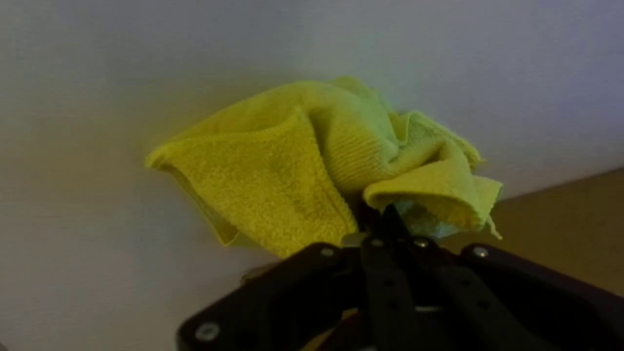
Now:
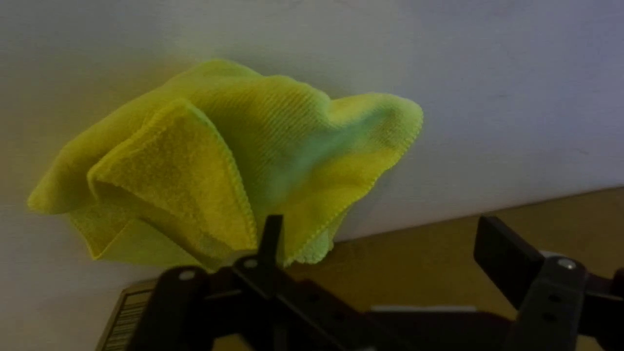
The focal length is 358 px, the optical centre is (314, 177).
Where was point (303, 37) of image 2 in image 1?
[429, 14]
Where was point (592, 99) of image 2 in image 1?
out of view
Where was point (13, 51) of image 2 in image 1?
[179, 56]
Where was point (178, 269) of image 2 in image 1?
on the gripper
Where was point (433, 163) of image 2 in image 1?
[548, 125]
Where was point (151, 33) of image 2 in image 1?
[295, 26]
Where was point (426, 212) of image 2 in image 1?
[539, 177]
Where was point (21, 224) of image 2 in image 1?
[162, 215]
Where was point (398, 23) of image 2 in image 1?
out of view
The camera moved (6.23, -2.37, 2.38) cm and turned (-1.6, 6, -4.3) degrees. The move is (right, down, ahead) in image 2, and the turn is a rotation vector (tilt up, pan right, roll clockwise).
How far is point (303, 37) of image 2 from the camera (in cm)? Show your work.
Same point in image 1: (429, 14)
Lens distortion: small
With the camera's turn undone = (429, 14) rotated by (1.6, -6, 4.3) degrees = (402, 14)
Parallax in x = 402 - 303 = 99 px
Pixels from centre = 402 - 314 = 88 px
Depth = (focal length * move right - pixels from centre * move ahead) / parallax = (358 * 6.23 - 88 * 2.38) / 99 = (2230.34 - 209.44) / 99 = 2020.9 / 99 = 20.4 cm
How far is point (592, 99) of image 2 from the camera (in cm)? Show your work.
Same point in image 1: out of view, so can't triangulate
Depth: about 22.9 cm
